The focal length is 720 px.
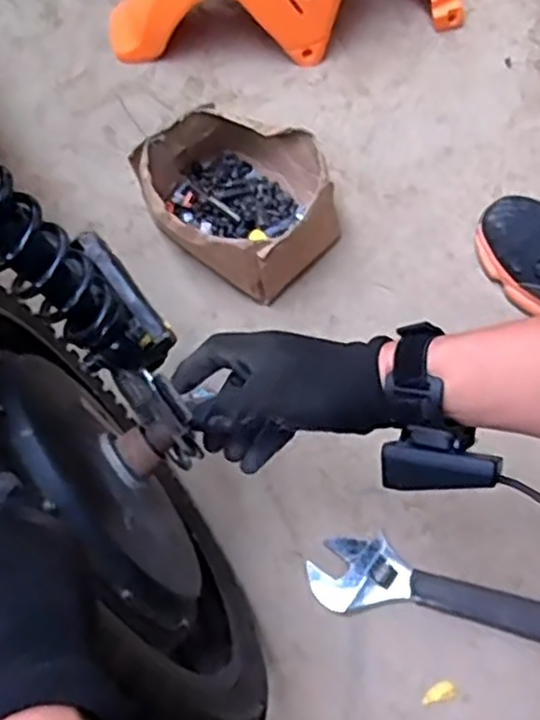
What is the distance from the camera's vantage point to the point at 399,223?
0.808 meters

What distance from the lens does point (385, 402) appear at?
0.431 meters

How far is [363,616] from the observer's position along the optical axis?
24.79 inches

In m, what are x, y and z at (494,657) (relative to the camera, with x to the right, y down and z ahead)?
(0.190, 0.250, 0.617)

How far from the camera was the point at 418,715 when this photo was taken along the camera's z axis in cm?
60.2

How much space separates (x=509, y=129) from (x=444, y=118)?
80 millimetres

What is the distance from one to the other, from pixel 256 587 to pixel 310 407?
27.6 centimetres

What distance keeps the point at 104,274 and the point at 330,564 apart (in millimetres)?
328

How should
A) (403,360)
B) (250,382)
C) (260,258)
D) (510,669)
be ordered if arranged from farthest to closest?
(260,258), (510,669), (250,382), (403,360)

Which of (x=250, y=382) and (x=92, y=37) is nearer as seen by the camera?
(x=250, y=382)

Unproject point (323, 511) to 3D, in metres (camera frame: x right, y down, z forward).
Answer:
(0.050, 0.141, 0.679)

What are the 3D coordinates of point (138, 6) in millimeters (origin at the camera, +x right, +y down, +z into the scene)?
(-170, -455, 901)

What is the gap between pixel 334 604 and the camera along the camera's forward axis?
0.621 metres

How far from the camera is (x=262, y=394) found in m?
0.455

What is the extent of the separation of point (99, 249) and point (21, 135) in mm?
482

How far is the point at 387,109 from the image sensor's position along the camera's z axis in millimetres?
871

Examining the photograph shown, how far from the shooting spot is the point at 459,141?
84.8 centimetres

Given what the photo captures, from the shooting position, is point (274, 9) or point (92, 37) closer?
point (274, 9)

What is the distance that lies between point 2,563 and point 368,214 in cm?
64.8

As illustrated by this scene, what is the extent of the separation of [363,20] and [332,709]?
0.828 m

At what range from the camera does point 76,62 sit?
0.950m

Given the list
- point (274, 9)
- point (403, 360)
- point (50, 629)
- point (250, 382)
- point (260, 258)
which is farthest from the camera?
point (274, 9)

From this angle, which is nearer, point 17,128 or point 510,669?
point 510,669
